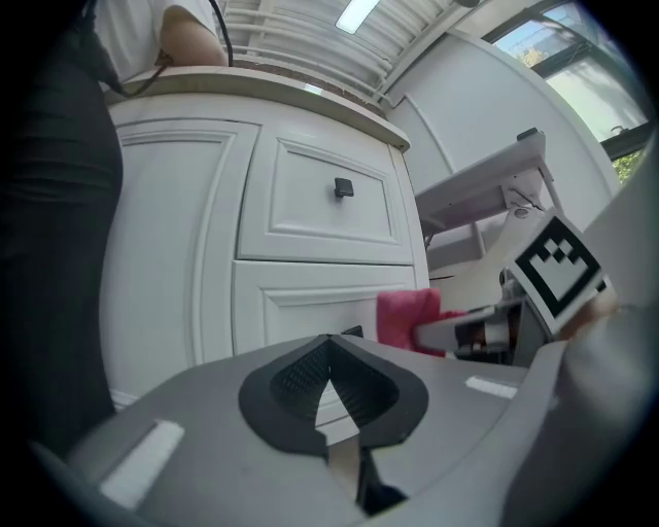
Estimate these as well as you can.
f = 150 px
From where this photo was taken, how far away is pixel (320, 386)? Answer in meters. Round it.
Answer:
The camera is 0.09 meters from pixel (320, 386).
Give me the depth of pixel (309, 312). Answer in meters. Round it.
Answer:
The depth is 0.18 meters.
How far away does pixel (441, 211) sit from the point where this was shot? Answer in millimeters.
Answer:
Estimated at 618 millimeters.
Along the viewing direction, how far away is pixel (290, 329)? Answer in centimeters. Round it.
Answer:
About 17 centimeters from the camera.
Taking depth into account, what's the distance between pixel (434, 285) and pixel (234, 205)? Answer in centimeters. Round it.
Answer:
Straight line: 67 centimeters.
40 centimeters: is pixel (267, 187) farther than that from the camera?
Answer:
no
